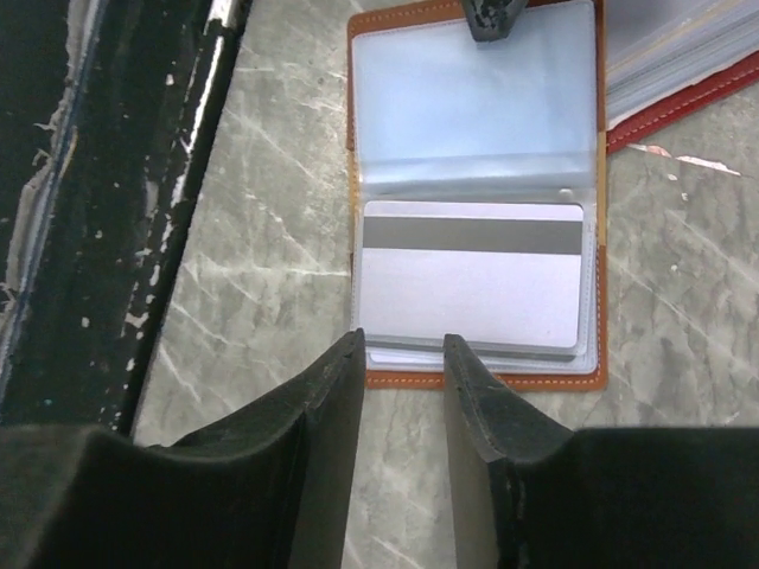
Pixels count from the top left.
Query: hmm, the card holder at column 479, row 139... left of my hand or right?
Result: Right
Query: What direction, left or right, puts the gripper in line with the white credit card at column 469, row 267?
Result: Right
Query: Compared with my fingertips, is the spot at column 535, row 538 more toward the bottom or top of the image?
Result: Bottom
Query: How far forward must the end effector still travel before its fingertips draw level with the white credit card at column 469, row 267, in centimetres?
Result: 5.4 cm
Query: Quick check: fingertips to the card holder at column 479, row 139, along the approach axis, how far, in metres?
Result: 0.088 m
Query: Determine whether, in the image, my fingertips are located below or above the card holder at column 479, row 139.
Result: Below
